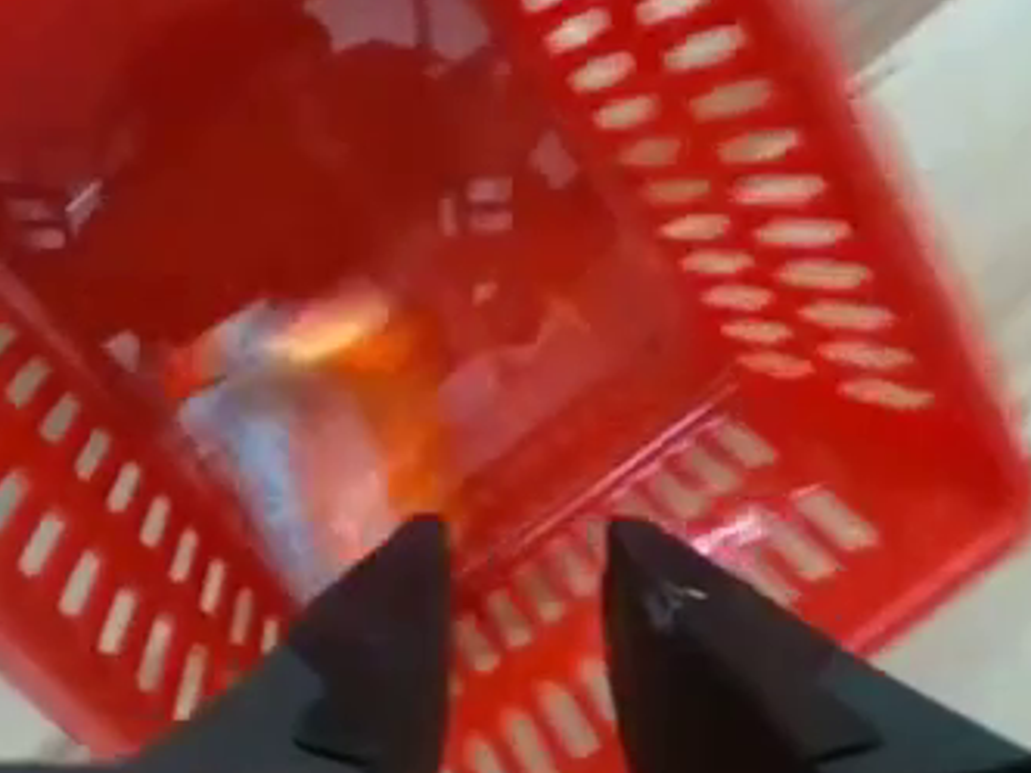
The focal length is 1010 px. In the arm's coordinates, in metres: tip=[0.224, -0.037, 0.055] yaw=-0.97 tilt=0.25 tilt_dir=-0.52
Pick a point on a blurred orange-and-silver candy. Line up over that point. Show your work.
Blurred orange-and-silver candy: pixel (324, 386)
Going straight down, the gripper lands at: (424, 421)
Offset right in the image ≈ -0.017 m
Offset up in the image ≈ 0.008 m
Image right, in the arm's axes = (cos(yaw), sin(yaw)) = (cos(-0.97), sin(-0.97)) = (0.565, -0.825)
Image up, in the arm's axes = (-sin(yaw), cos(yaw)) = (0.825, 0.565)
Move = offset right × image right + offset up × image up = -0.017 × (0.565, -0.825) + 0.008 × (0.825, 0.565) = (-0.003, 0.019) m
New position = tip + move = (0.224, -0.037) + (-0.003, 0.019) = (0.221, -0.018) m
Length of the move = √((-0.003)² + 0.019²) = 0.019 m
Lined up before the move (within 0.02 m)? 0.019 < 0.02, so yes
